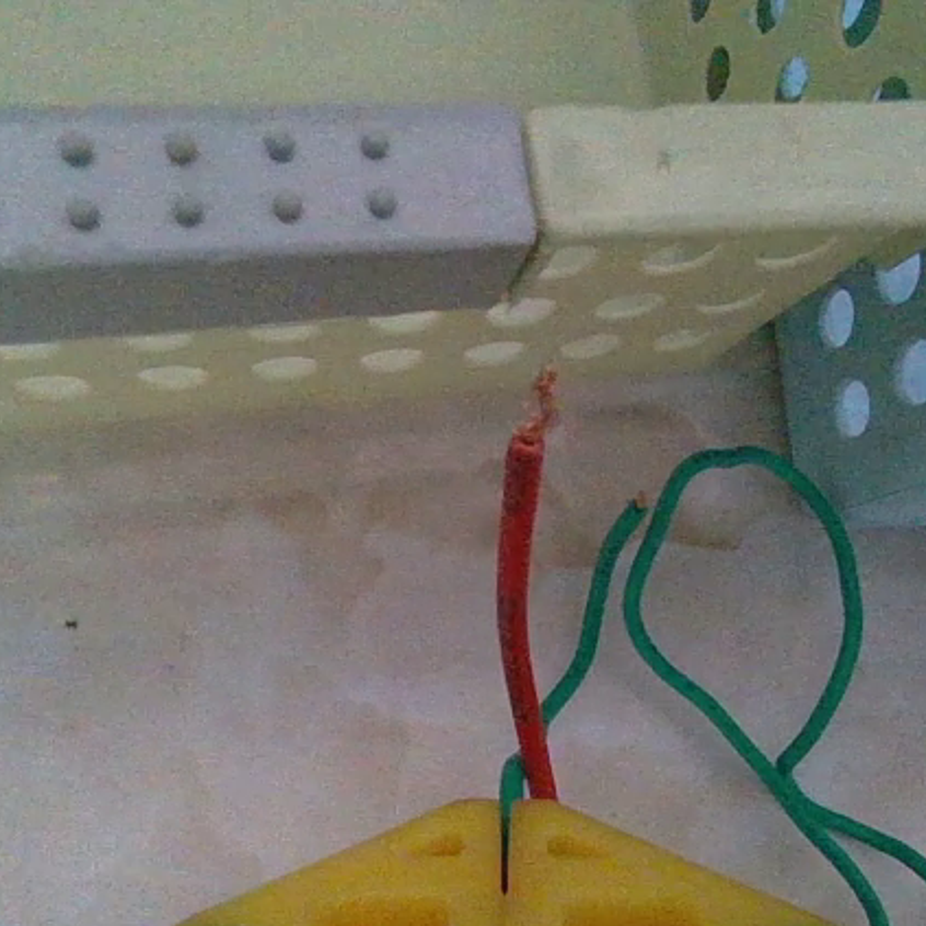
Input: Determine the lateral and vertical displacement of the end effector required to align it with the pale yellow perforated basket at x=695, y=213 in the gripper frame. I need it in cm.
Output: right: 1.4 centimetres, then up: 6.5 centimetres
